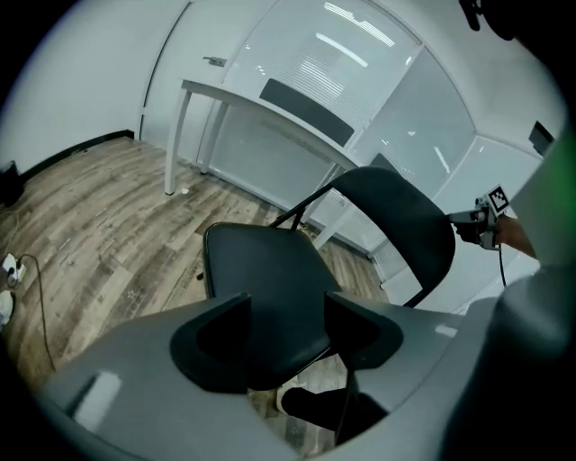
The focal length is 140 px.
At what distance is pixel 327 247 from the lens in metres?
1.362

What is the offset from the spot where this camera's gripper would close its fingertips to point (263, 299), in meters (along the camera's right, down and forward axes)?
(-0.056, 0.091, 0.144)

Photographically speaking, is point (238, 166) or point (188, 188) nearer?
point (188, 188)

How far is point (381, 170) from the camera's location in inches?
15.13

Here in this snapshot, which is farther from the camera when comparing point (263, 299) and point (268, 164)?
point (268, 164)

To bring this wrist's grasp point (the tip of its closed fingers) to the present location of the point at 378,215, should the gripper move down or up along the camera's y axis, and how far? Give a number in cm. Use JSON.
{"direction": "up", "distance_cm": 9.1}

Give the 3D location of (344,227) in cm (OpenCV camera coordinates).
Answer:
(70.4, -1.1, 159.6)

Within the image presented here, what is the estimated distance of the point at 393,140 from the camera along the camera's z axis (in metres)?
0.919

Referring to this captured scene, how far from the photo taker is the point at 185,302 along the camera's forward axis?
459 millimetres

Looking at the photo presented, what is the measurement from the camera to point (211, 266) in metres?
0.252

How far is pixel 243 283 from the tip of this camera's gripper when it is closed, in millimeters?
188

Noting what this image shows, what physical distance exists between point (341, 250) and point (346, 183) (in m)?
1.181

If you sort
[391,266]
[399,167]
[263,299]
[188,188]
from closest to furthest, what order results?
1. [263,299]
2. [188,188]
3. [399,167]
4. [391,266]

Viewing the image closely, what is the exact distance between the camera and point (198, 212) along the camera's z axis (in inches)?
32.96

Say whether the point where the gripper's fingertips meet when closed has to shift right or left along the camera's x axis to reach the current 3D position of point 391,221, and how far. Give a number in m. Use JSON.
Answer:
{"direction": "right", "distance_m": 0.288}

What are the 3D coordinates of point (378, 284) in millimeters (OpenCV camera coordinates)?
(1073, 668, 1350)

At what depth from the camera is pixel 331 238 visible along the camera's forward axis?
1.557 meters

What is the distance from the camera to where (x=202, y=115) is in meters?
0.899

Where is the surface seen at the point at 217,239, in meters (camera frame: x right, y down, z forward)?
(-0.166, 0.028, 0.303)

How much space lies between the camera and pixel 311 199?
1.566ft

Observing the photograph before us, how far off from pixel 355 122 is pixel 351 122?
41 mm

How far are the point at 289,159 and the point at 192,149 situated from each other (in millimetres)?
995

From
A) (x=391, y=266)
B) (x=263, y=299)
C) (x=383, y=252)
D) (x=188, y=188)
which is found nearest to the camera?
(x=263, y=299)

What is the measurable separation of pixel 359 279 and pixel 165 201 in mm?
1793

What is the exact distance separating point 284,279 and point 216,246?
7.09 inches

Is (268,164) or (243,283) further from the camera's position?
(268,164)

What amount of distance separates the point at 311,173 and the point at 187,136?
129.4 cm
